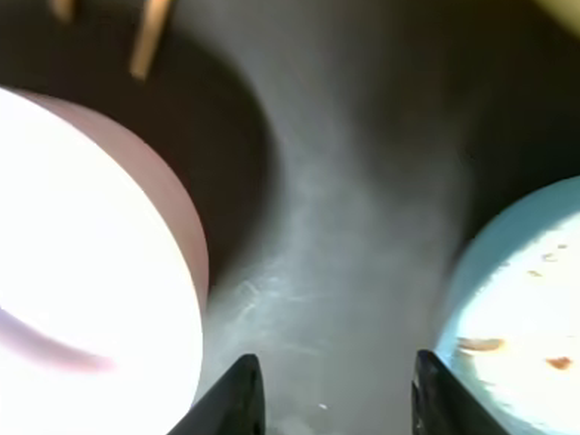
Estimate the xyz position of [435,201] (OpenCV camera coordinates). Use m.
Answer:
(0.046, -0.005, 0.147)

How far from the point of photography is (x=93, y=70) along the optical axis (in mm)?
148

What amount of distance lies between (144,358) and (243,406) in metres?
0.108

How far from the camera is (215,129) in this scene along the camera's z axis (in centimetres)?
14.9

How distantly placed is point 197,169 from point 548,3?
11.2 centimetres

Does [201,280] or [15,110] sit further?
[201,280]

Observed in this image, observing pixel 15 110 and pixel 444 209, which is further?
pixel 444 209

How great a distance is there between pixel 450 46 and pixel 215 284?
0.106m

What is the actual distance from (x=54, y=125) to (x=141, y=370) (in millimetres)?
97

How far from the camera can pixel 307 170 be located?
149mm

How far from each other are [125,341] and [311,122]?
101 millimetres

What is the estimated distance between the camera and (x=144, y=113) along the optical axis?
150mm

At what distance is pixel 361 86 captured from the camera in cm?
13.9

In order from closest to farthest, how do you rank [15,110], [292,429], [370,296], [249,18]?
[15,110] < [249,18] < [370,296] < [292,429]

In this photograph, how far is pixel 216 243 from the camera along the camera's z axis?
0.529 ft

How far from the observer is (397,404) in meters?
0.173

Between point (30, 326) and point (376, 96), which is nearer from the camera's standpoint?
point (376, 96)

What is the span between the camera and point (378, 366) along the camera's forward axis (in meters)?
0.168

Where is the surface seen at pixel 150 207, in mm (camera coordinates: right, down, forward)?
(-31, -2, 110)

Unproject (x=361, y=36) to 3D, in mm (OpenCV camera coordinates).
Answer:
(20, -51, 134)

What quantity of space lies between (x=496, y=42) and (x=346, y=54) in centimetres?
4.2

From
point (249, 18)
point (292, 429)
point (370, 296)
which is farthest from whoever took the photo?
point (292, 429)

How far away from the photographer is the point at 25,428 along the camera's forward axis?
16.2 centimetres
